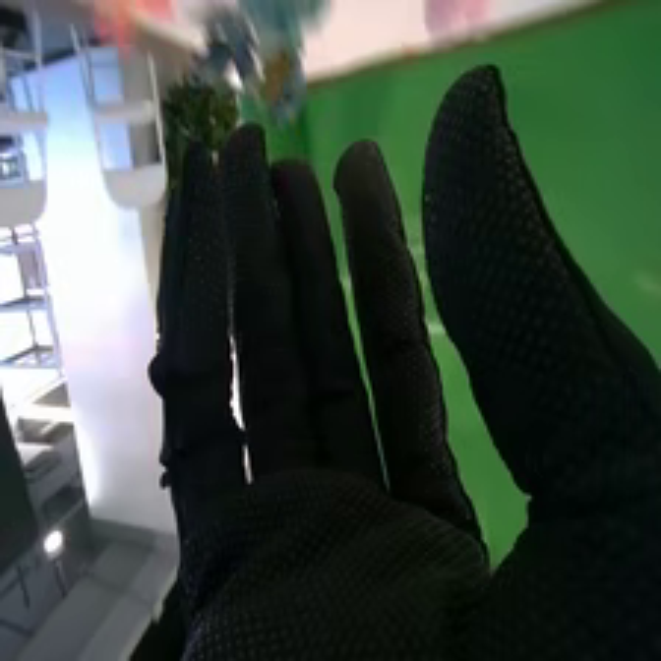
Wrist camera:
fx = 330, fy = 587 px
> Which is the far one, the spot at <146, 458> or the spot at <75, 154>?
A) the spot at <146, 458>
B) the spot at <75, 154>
A
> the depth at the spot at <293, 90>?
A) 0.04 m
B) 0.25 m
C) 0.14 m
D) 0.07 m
B
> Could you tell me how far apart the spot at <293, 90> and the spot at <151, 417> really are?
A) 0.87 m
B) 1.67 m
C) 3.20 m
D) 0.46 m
C
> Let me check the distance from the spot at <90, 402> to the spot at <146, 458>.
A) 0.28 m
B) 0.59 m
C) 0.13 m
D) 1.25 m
B
